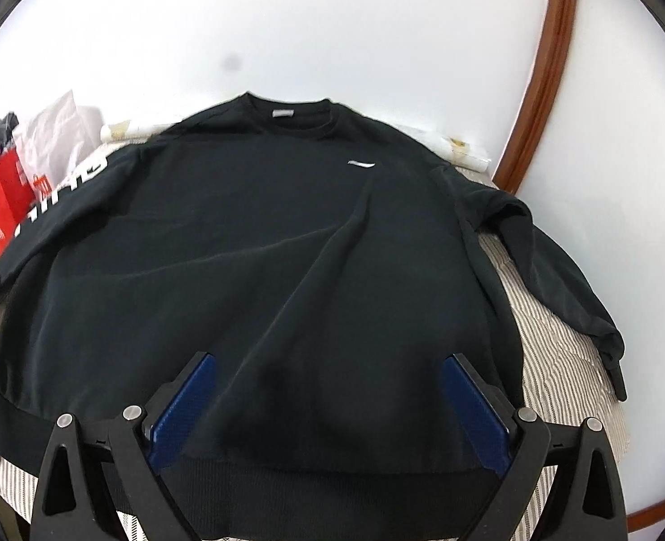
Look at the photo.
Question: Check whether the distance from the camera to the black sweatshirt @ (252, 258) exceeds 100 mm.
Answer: Yes.

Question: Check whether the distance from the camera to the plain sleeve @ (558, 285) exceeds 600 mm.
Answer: No.

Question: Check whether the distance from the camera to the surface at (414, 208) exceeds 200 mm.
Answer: Yes.

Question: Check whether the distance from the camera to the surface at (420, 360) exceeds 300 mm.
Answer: No.

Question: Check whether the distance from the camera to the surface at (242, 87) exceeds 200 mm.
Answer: Yes.

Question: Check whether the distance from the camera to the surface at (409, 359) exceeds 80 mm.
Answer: Yes.

